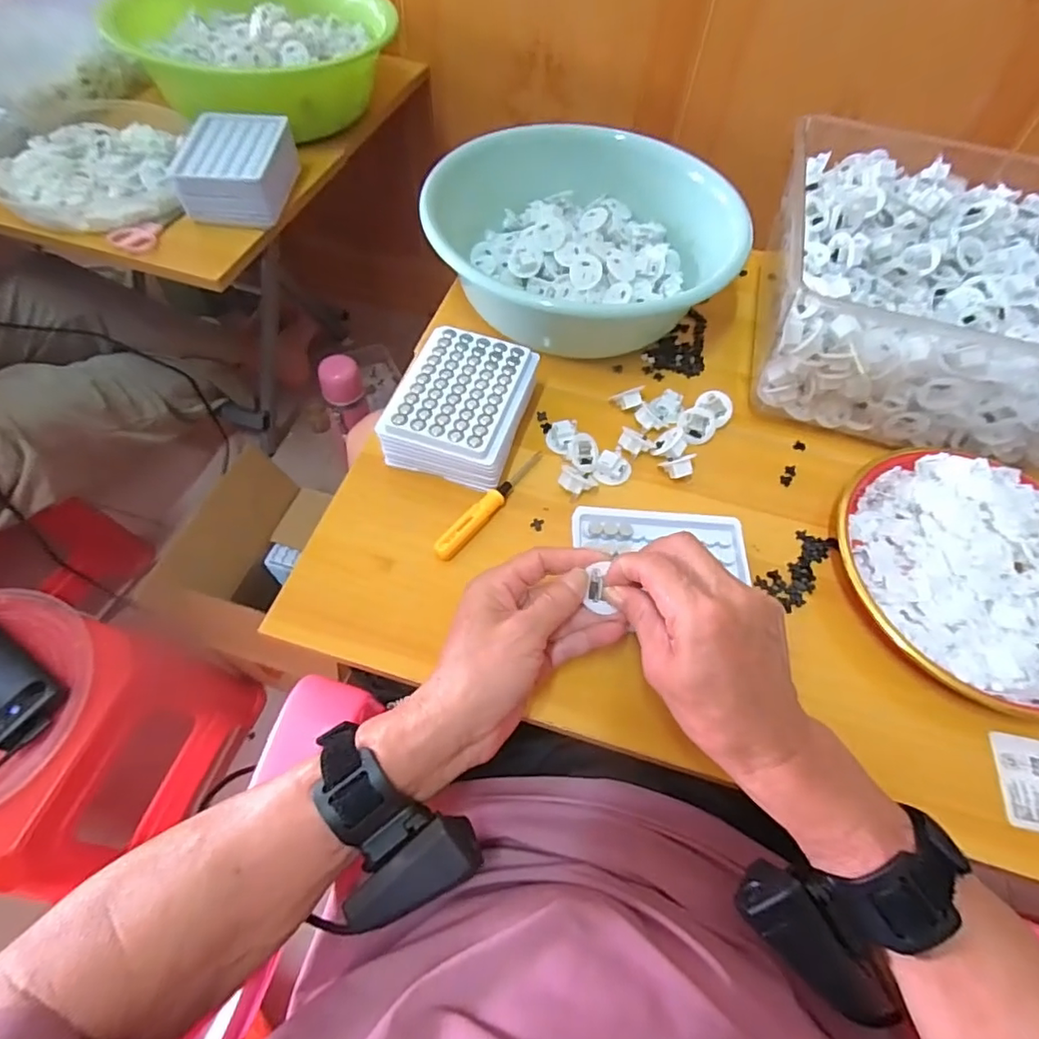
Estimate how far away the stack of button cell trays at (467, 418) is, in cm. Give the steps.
Edges: (478, 333), (429, 474)
Actual span parallel to the image plane ≈ 12.7 cm
Span in pixels = √((478 - 429)² + (474 - 333)²) = 149 px
Focal length ≈ 570 px
Depth = focal length × actual span / span in pixels = 570 × 12.7 / 149 = 48.6 cm
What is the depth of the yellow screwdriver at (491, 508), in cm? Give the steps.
Edges: (437, 557), (539, 454)
Actual span parallel to the image plane ≈ 11.7 cm
Span in pixels = √((539 - 437)² + (557 - 454)²) = 145 px
Depth = focal length × actual span / span in pixels = 570 × 11.7 / 145 = 46.0 cm
